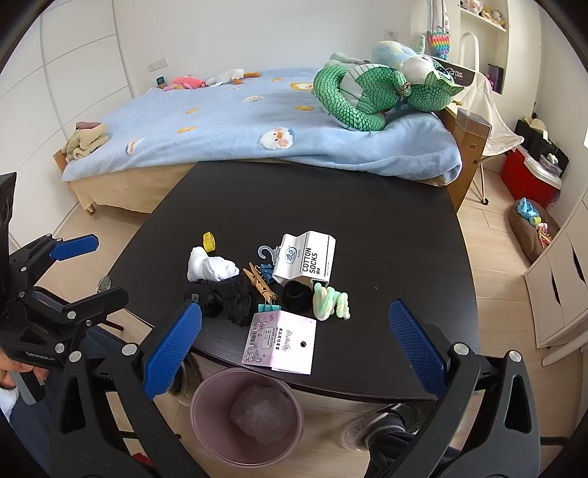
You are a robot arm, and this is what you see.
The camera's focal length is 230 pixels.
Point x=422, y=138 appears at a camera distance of 39.7 centimetres.
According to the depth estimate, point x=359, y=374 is 20.0 centimetres from the camera.
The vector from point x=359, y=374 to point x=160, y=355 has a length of 20.5 centimetres.
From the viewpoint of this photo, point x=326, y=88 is 43.6 centimetres away.
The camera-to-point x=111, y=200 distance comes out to 82.5 centimetres.
